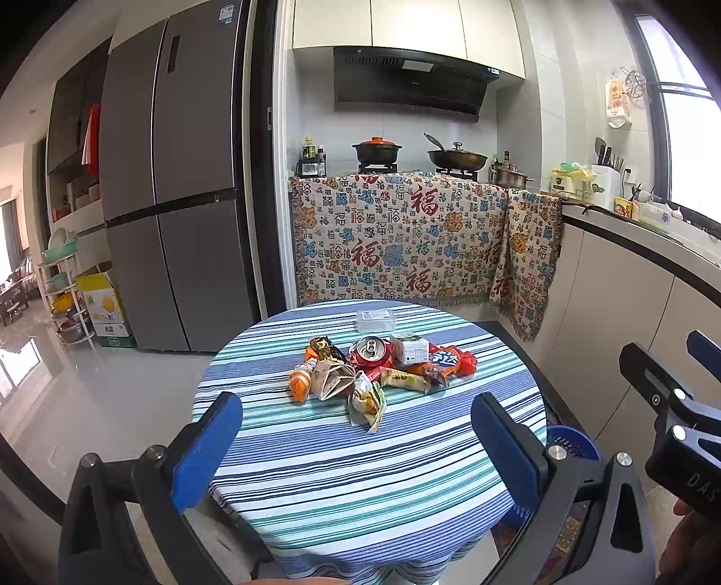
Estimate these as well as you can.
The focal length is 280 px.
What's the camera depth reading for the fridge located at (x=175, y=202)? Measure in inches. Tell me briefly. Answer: 35.7 inches or so.
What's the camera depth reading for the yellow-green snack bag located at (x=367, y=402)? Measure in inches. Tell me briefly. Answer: 14.8 inches or so.
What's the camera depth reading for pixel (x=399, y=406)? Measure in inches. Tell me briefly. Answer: 16.6 inches or so.
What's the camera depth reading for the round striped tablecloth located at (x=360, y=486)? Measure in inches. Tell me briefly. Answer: 11.6 inches or so.
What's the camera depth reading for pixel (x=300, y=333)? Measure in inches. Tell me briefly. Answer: 24.4 inches or so.
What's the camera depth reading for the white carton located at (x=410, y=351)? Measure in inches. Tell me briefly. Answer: 17.7 inches or so.
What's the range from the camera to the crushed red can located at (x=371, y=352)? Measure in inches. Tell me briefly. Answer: The depth is 18.5 inches.
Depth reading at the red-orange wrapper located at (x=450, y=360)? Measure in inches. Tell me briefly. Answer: I'd say 17.9 inches.
